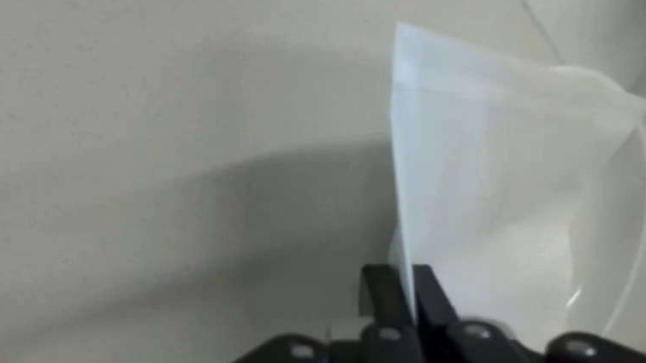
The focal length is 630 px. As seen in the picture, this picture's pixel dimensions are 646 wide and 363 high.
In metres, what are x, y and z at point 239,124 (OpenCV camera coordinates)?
(-0.024, -0.016, 0.176)

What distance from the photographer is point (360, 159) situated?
195 millimetres

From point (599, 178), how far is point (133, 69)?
162 millimetres

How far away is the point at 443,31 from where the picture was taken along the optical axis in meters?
0.194

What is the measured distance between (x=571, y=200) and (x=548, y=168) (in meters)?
0.021

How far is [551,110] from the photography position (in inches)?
7.52

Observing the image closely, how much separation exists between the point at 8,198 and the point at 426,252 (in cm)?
11.5

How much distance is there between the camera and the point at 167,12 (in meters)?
0.160

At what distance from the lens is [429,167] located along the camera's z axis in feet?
0.583

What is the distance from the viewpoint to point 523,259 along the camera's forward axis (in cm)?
21.2

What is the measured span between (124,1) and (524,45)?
12.4 cm

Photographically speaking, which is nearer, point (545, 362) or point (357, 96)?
point (545, 362)

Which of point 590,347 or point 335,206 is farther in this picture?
point 335,206

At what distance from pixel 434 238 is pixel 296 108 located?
0.055 m

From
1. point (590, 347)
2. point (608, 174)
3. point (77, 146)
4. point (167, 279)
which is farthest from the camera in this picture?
point (608, 174)

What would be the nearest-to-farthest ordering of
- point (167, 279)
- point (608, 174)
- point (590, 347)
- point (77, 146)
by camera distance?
point (590, 347)
point (77, 146)
point (167, 279)
point (608, 174)

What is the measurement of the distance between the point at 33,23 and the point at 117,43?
2.0cm

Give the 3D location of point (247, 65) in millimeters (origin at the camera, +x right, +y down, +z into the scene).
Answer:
(-21, -31, 172)

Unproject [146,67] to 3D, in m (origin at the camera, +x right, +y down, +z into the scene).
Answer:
(-0.045, -0.029, 0.161)

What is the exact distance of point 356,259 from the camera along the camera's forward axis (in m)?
0.205

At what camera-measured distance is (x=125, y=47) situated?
6.21 inches

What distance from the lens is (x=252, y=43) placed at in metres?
0.171
